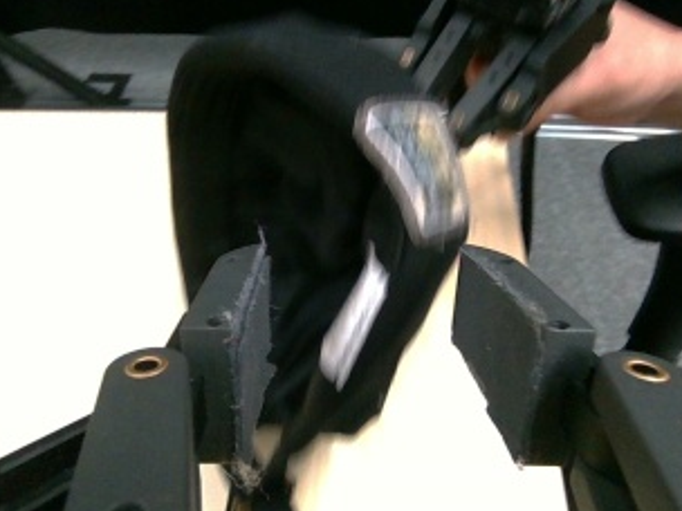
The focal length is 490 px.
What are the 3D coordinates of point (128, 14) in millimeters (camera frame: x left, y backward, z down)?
(619, -1385, -704)

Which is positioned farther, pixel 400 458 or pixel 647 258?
pixel 647 258

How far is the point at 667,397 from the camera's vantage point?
0.209 feet

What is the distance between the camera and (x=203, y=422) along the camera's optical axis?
75 millimetres

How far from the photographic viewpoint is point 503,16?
8.63 inches

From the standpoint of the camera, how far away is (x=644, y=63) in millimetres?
260

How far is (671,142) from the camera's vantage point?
1.233 ft

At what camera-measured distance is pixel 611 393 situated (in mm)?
66

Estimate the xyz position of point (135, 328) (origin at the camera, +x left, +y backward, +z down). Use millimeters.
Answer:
(133, -310, 47)

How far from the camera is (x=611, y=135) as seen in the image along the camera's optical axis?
1381 mm

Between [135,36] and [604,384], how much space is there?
195.7 centimetres

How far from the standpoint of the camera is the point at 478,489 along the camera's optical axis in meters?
0.255

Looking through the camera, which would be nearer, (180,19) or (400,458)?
(400,458)

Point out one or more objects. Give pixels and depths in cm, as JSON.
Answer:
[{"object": "silver label", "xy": [418, 169], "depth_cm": 12.8}]

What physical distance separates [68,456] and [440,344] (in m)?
0.256

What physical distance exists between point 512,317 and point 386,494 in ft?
0.675

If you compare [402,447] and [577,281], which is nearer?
[402,447]

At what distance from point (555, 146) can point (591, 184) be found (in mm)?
150
